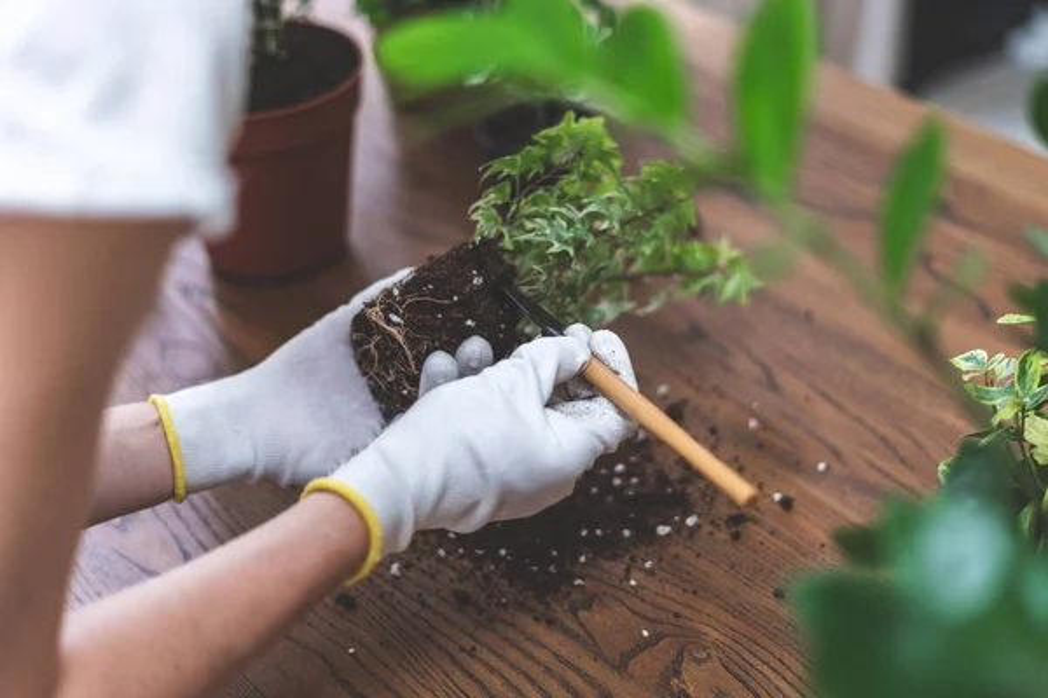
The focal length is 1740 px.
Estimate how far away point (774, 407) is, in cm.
117.7
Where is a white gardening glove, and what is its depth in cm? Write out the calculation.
Location: (290, 409)
Opposite edges: (172, 458), (479, 339)
Apparent size = √((479 − 172)² + (458 − 339)²) = 329 px
Physical size ≈ 20.9 cm
Distance = focal length × physical size ÷ apparent size = 1740 × 20.9 ÷ 329 = 110.5 cm
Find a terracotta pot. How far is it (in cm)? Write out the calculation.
Location: (294, 185)
Opposite edges: (259, 283), (344, 35)
Apparent size = √((344 − 259)² + (283 − 35)²) = 262 px
Physical size ≈ 18.8 cm
Distance = focal length × physical size ÷ apparent size = 1740 × 18.8 ÷ 262 = 124.9 cm
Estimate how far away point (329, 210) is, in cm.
127.5
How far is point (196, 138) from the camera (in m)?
0.744
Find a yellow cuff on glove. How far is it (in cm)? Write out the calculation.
Location: (172, 445)
Opposite edges: (159, 395), (184, 499)
Apparent size = √((184 − 159)² + (499 − 395)²) = 107 px
Physical size ≈ 6.6 cm
Distance = focal length × physical size ÷ apparent size = 1740 × 6.6 ÷ 107 = 107.3 cm
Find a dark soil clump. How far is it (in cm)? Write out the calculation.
Location: (434, 320)
Opposite edges: (364, 376), (507, 264)
Apparent size = √((507 − 364)² + (376 − 264)²) = 182 px
Physical size ≈ 11.3 cm
Distance = focal length × physical size ÷ apparent size = 1740 × 11.3 ÷ 182 = 108.0 cm
